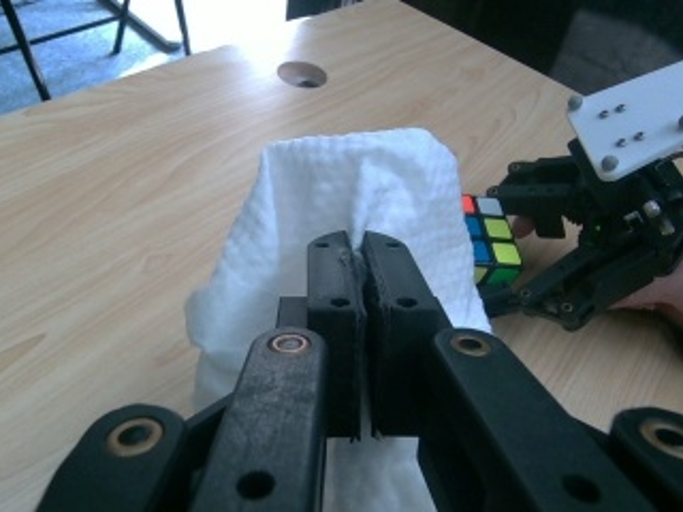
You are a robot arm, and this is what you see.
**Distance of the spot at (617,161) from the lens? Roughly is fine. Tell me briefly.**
About 212 millimetres from the camera.

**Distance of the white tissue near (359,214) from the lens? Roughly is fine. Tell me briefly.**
About 114 millimetres from the camera.

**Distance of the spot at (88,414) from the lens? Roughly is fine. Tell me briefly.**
About 218 millimetres from the camera.

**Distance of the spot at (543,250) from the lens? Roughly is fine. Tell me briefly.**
About 360 millimetres from the camera.

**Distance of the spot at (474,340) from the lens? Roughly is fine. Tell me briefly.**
About 72 millimetres from the camera.

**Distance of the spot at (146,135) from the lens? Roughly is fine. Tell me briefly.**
About 355 millimetres from the camera.

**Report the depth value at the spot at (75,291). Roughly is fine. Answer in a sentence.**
That's 259 millimetres.

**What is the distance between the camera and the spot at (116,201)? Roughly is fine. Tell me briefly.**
About 307 millimetres.

